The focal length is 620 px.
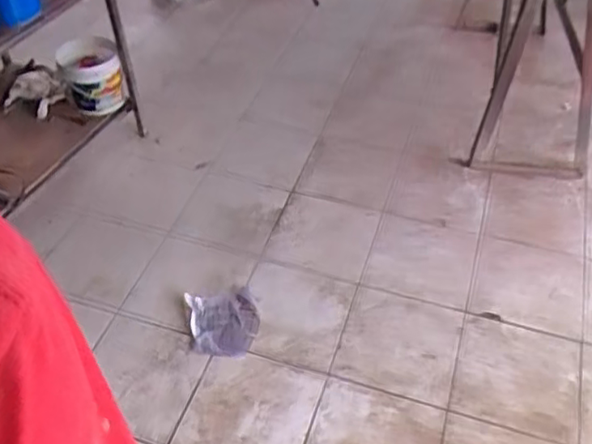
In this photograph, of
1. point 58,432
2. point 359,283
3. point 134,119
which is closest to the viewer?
point 58,432

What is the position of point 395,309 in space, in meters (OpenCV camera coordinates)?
(0.269, 0.235, 1.685)

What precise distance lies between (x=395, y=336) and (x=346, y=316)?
0.139 metres

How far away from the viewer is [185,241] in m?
1.841

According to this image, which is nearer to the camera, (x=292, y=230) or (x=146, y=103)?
(x=292, y=230)

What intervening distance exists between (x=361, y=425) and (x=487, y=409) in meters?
0.301

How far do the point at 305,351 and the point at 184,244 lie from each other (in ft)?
1.642

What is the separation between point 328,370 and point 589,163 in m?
1.188

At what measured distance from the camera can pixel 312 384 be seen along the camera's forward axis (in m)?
1.540

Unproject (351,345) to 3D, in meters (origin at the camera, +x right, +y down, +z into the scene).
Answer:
(0.142, 0.318, 1.607)

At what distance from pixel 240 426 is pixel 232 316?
32.4cm

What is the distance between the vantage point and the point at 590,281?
1743 mm

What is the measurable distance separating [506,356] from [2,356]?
1.552m

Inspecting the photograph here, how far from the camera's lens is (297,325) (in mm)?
1653

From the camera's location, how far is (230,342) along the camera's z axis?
1625mm

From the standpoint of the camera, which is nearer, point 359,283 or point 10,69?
point 359,283

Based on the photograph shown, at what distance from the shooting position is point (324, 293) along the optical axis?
1.687 metres

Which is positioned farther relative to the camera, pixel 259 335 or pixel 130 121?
pixel 130 121

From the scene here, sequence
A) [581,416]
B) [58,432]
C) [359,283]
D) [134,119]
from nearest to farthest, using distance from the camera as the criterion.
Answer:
[58,432] < [581,416] < [359,283] < [134,119]

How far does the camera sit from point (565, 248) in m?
1.827

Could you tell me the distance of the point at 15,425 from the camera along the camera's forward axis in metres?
0.182

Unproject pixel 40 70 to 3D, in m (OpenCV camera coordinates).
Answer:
(-0.824, -0.488, 2.017)

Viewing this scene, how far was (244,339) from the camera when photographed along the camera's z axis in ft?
5.335
